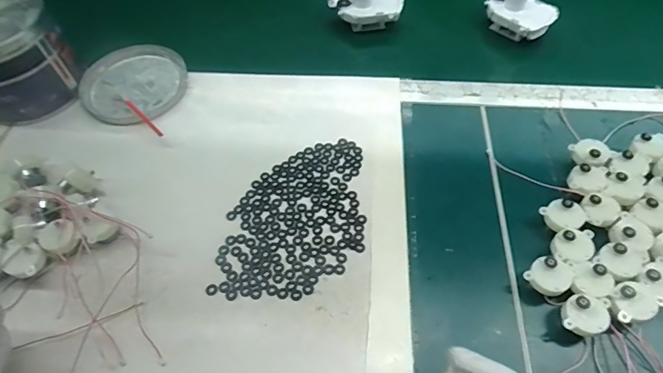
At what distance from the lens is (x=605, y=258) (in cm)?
35.7

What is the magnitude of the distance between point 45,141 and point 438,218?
442 mm

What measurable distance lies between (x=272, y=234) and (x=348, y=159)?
12.1cm

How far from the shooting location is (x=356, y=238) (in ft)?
1.318

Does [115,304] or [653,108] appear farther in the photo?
[653,108]

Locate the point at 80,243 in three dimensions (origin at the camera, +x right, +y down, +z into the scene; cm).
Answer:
(-23.4, 5.3, 38.0)

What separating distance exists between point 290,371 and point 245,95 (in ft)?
1.060

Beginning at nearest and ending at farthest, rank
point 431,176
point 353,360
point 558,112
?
1. point 353,360
2. point 431,176
3. point 558,112

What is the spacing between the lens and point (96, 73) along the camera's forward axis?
525mm

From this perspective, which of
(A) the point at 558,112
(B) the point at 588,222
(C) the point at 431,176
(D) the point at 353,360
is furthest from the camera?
(A) the point at 558,112

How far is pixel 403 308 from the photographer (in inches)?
14.16

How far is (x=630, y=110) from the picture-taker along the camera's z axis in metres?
0.484

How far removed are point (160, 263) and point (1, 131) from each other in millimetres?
268

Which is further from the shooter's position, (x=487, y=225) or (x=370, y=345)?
(x=487, y=225)

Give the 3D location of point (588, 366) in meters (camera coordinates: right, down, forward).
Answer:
(0.212, 0.149, 0.337)

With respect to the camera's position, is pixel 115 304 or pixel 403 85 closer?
pixel 115 304

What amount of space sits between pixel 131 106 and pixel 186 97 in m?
0.063

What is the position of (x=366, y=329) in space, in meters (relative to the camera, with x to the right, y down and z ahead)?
(0.030, 0.123, 0.351)

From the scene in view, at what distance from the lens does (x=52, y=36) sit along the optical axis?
448mm

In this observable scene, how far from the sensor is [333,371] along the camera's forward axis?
336 millimetres

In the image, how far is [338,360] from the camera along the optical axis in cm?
34.0

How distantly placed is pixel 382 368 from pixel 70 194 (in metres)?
0.337

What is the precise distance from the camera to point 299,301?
1.203 ft
